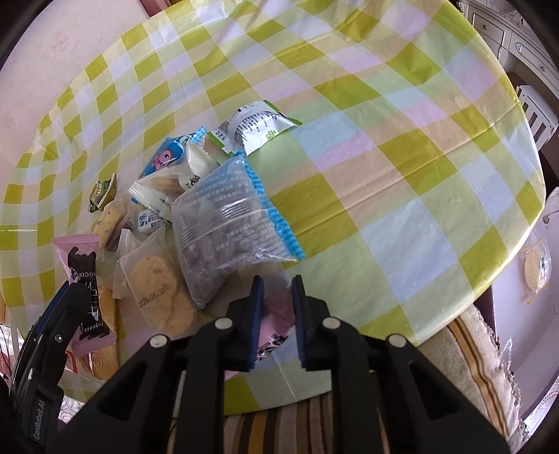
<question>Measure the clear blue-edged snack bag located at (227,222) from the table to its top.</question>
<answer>0.046 meters</answer>
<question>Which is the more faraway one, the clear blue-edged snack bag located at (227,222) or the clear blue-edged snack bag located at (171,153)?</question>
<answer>the clear blue-edged snack bag located at (171,153)</answer>
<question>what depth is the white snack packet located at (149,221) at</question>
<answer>0.168 meters</answer>
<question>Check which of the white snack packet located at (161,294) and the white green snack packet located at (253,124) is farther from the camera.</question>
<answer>the white green snack packet</answer>
